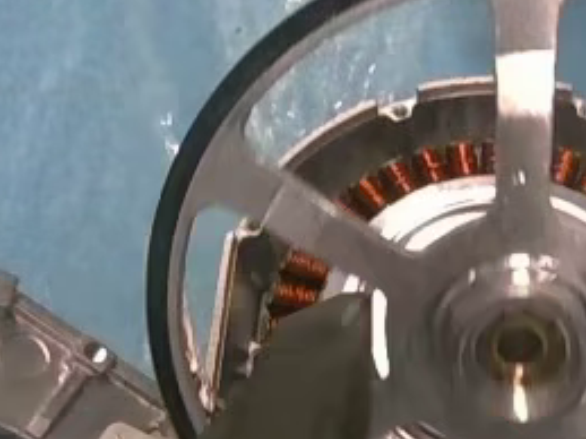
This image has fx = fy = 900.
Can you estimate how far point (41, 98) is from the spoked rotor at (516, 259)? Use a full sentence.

The 3D distance between the spoked rotor at (516, 259) and point (41, 98) comes to 6.0 inches.

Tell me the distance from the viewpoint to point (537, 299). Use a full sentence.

The photo places point (537, 299) at a depth of 3.8 inches.

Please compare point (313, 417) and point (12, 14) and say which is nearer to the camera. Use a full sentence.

Between point (313, 417) and point (12, 14), the lens is nearest to point (313, 417).

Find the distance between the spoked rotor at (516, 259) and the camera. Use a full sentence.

The depth at the spoked rotor at (516, 259) is 3.8 inches.

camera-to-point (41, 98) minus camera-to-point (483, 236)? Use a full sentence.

The camera's distance to point (41, 98) is greater than its distance to point (483, 236) by 4.8 inches.

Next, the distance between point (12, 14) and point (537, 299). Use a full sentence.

The vector from point (12, 14) to point (537, 299) has a length of 7.2 inches.

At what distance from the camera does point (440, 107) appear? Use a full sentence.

The camera is separated from point (440, 107) by 5.4 inches.

